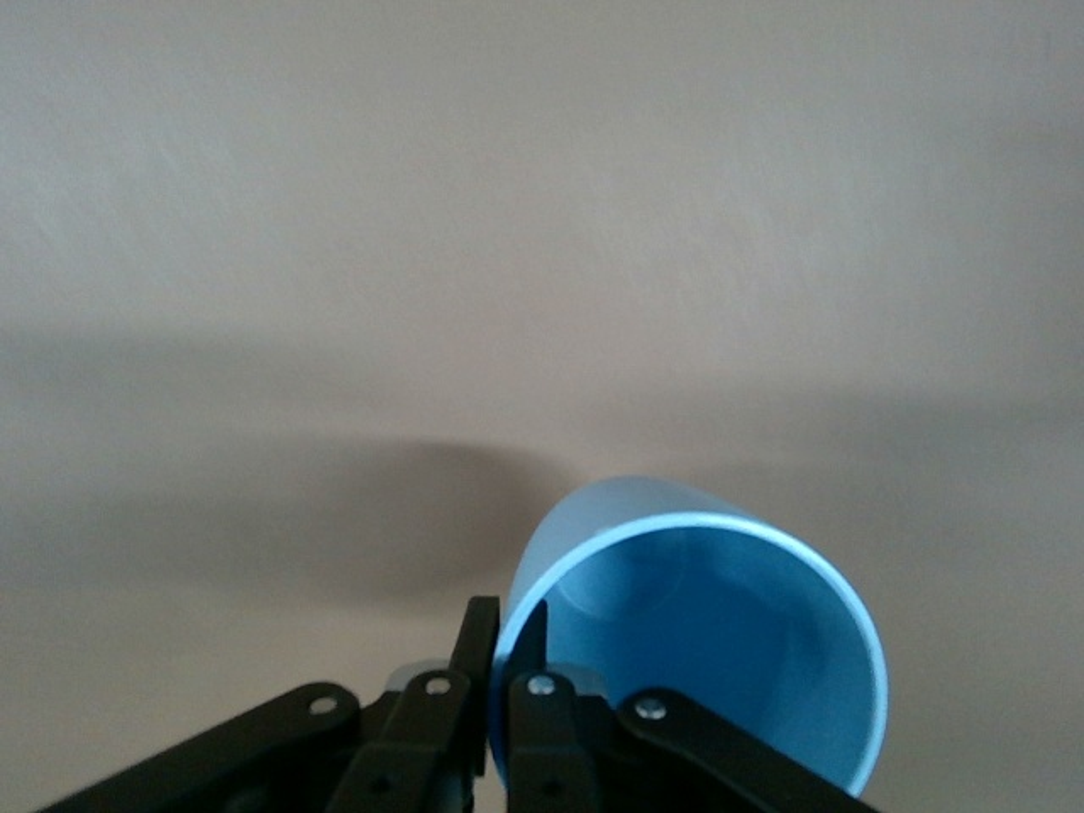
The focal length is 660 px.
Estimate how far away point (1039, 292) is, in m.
0.283
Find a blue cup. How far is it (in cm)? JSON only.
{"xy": [671, 591], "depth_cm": 22.6}
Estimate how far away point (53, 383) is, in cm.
25.9
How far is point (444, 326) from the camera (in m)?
0.267
